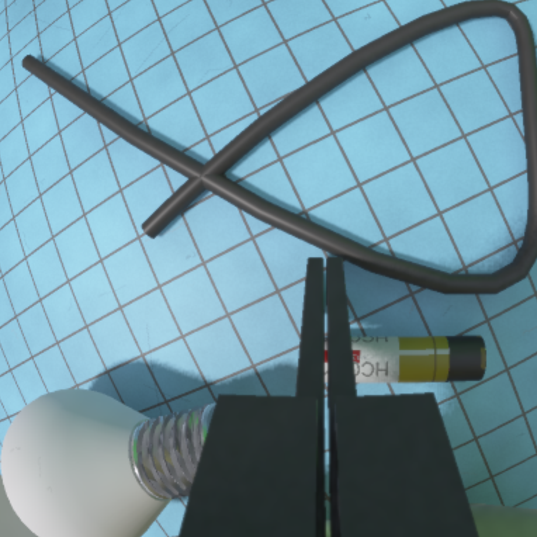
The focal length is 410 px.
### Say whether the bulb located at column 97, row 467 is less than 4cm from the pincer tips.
No

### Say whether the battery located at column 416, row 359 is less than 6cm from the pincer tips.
Yes

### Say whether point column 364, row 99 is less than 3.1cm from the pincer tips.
No

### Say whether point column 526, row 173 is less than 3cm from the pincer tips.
No

